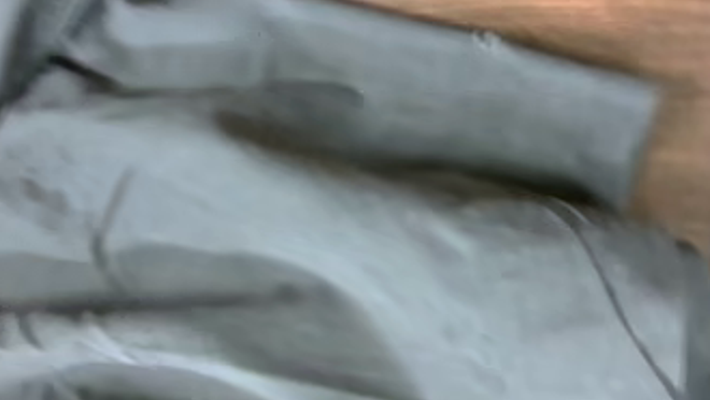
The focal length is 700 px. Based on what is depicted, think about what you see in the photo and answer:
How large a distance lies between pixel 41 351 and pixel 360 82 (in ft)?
0.63

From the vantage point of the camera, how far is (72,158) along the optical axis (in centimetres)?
30.2

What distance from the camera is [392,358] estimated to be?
0.874ft

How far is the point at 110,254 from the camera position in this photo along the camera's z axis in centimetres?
31.1

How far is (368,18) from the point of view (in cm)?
24.5

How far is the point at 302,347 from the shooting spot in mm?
278

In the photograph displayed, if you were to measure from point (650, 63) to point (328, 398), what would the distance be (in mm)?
169

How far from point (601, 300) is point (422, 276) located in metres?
0.06

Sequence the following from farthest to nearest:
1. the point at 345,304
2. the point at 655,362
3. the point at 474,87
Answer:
the point at 345,304 > the point at 474,87 > the point at 655,362

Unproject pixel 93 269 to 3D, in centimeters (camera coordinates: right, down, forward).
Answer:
(-11.8, 3.2, 31.6)

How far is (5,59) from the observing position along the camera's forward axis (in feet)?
0.96

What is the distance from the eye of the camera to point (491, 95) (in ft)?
0.79

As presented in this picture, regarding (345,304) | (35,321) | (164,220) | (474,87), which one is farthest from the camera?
(35,321)

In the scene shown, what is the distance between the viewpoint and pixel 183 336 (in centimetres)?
29.3

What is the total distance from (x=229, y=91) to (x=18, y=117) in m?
0.10

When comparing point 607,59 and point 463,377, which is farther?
point 463,377

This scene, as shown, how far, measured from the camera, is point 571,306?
0.23 metres

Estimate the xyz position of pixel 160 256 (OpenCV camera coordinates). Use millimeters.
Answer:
(-84, 25, 301)

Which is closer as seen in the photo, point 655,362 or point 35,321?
point 655,362

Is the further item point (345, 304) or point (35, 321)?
point (35, 321)

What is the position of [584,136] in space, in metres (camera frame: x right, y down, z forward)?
(0.077, -0.021, 0.235)

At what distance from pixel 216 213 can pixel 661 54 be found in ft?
0.57

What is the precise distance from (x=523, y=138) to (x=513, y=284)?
2.00 inches
